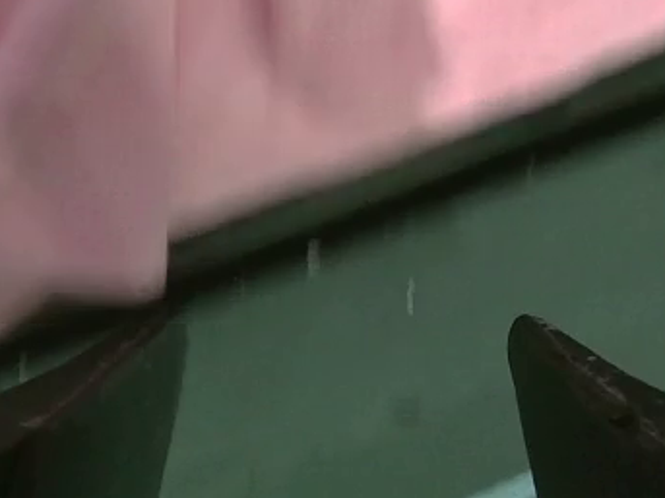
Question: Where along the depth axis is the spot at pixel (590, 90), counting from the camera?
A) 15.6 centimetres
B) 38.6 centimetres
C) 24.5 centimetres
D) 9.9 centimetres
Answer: A

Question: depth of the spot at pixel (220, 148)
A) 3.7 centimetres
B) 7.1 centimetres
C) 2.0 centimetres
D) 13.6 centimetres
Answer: D

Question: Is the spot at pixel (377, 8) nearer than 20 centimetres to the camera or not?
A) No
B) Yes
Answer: B

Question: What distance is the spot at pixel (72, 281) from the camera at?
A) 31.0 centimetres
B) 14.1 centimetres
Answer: B

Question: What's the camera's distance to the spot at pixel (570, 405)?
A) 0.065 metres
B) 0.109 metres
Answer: B

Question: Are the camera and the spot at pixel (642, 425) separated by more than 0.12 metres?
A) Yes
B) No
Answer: B

